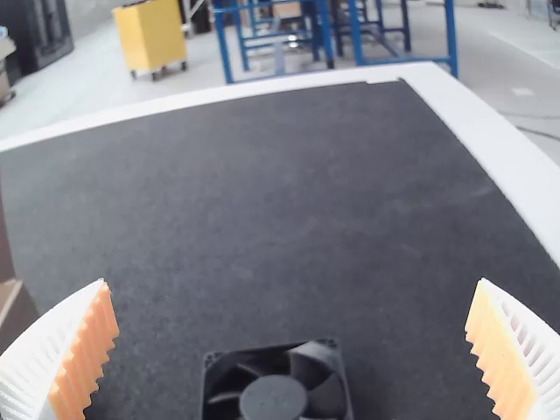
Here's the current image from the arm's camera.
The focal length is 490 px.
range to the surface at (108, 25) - 6.643 m
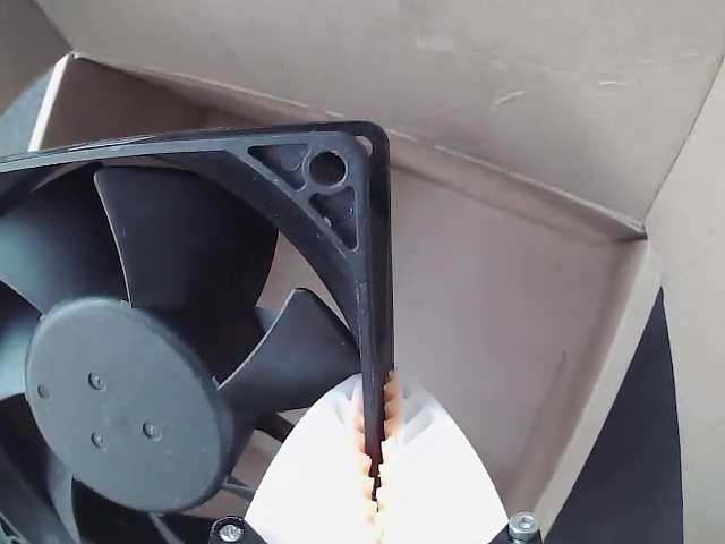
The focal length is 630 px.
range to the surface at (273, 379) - 0.136 m
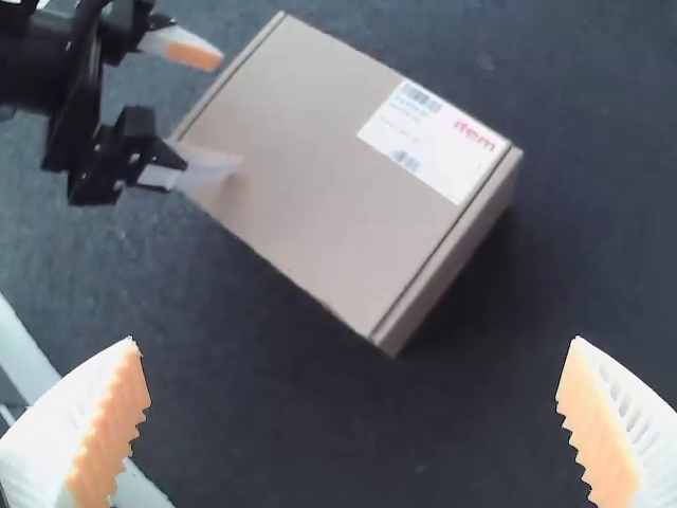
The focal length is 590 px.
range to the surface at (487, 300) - 0.366 m
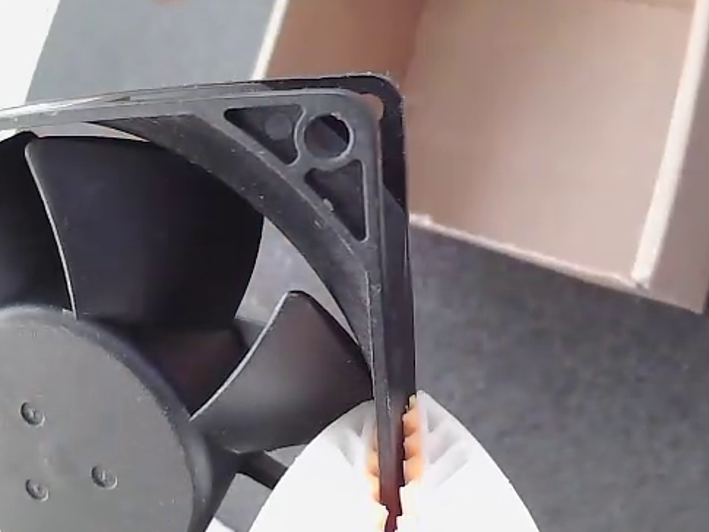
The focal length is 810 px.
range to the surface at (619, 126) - 0.314 m
